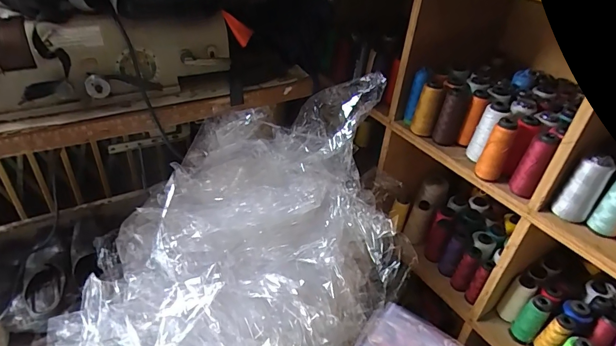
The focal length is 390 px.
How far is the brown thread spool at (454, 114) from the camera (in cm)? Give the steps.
Opposite edges: (463, 83), (442, 145)
True span ≈ 13.2 cm
Span in the image = √((463 - 442)² + (145 - 83)²) = 65 px
Distance = focal length · true span / span in the image = 390 · 13.2 / 65 = 79.2 cm
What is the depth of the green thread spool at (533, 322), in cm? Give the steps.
Opposite edges: (545, 297), (516, 340)
True span ≈ 10.3 cm
Span in the image = √((545 - 516)² + (340 - 297)²) = 52 px
Distance = focal length · true span / span in the image = 390 · 10.3 / 52 = 77.3 cm
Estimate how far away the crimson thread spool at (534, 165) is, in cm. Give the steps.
Opposite edges: (550, 132), (516, 195)
True span ≈ 11.8 cm
Span in the image = √((550 - 516)² + (195 - 132)²) = 72 px
Distance = focal length · true span / span in the image = 390 · 11.8 / 72 = 63.9 cm
